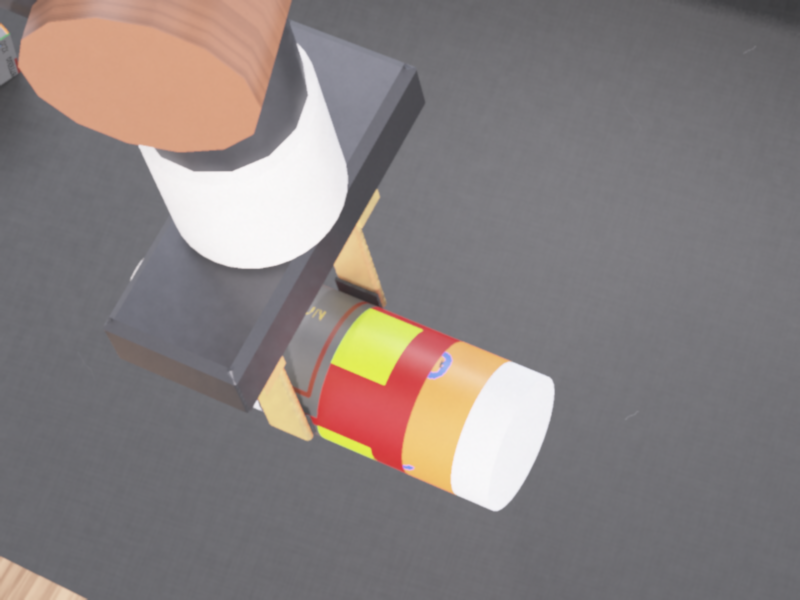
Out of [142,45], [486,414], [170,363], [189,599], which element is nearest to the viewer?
[142,45]

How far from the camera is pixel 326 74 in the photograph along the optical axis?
0.943 m

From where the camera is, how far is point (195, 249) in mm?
917

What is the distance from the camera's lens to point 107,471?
129.7 cm

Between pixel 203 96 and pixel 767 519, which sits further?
pixel 767 519

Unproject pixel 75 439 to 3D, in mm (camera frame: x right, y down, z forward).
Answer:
(-151, 65, 1304)

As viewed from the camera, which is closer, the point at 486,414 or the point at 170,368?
the point at 170,368

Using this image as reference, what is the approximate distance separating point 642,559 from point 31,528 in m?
0.280

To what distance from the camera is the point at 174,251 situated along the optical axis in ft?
3.025

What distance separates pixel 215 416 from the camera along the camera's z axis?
4.289 feet

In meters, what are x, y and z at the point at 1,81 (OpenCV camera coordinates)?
(-0.197, -0.108, 1.386)

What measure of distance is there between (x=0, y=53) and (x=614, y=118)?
0.301 m

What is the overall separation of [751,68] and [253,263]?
0.531 m

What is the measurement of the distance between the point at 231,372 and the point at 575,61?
52.5cm

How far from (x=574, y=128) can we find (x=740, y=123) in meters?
0.081

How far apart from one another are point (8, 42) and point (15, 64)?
21mm

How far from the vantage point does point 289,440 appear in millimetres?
1301

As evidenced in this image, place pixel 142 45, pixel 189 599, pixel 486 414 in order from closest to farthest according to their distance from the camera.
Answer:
pixel 142 45 < pixel 486 414 < pixel 189 599

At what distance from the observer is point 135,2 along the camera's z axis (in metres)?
0.764

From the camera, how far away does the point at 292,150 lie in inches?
33.95

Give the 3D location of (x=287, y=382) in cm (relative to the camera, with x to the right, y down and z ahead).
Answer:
(-4.0, 2.9, 99.0)

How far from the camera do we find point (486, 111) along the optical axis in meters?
1.375

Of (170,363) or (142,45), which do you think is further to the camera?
(170,363)
